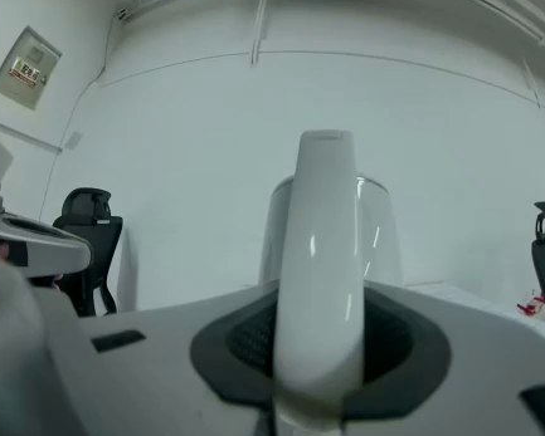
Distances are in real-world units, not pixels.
What's the as-the-crow-flies distance from pixel (368, 28) to pixel (384, 86)? No need to be exact. ~534 mm
How far back from the lens is pixel (382, 103)? No need to be exact. Its depth is about 768 mm.
Report the depth value at pixel (335, 97). No need to be exact. Roughly 824 mm.
